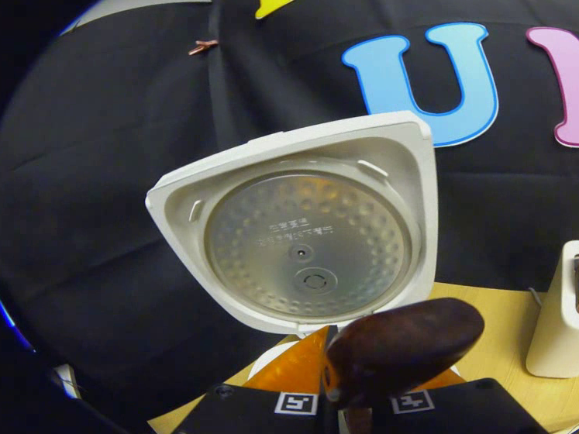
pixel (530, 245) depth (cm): 33
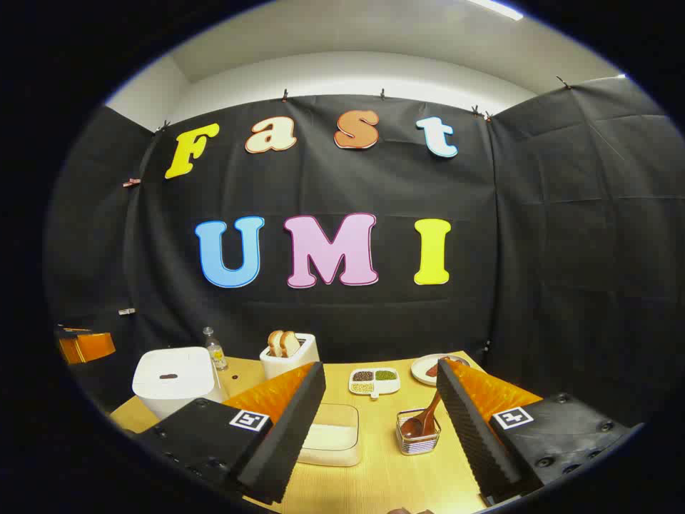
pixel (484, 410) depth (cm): 6
